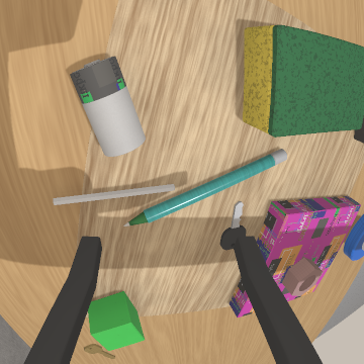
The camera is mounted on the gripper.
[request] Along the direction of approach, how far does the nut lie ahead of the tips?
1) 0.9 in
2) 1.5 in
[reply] 2) 1.5 in
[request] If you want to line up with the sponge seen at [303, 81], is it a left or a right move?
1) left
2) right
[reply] 2) right
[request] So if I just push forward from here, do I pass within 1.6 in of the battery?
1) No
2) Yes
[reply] 1) No
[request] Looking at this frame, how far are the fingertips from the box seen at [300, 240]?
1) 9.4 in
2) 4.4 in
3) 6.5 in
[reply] 3) 6.5 in
